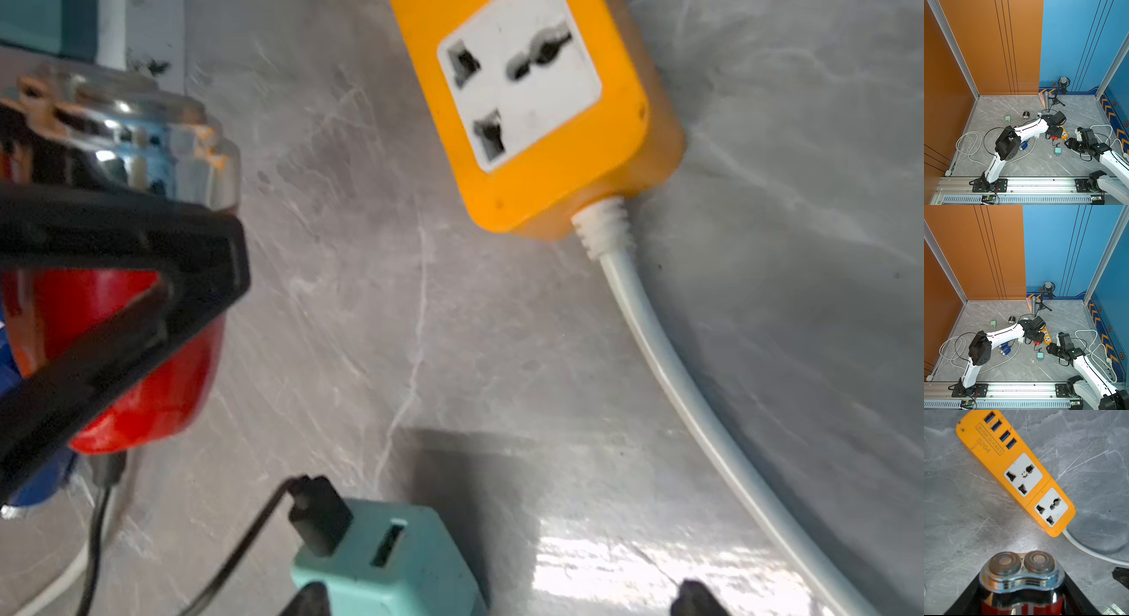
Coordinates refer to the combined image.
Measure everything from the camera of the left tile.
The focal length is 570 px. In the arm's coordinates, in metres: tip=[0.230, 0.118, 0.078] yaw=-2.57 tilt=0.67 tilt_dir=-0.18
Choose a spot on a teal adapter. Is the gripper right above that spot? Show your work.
Teal adapter: pixel (403, 601)
Where the gripper would land: (633, 483)
Error right in the picture ~ -0.050 m
Error up in the picture ~ -0.027 m
Picture right, in the arm's axes = (cos(yaw), sin(yaw)) = (cos(-2.57), sin(-2.57)) = (-0.841, -0.541)
Picture up, in the arm's axes = (-sin(yaw), cos(yaw)) = (0.541, -0.841)
Move = error right * picture right + error up * picture up = -0.050 * (-0.841, -0.541) + (-0.027) * (0.541, -0.841) = (0.027, 0.050) m
New position = tip + move = (0.230, 0.118) + (0.027, 0.050) = (0.257, 0.168) m
Length of the move = sqrt(0.027**2 + 0.050**2) = 0.057 m
Lined up (within 0.02 m)? 0.057 >= 0.02, so no
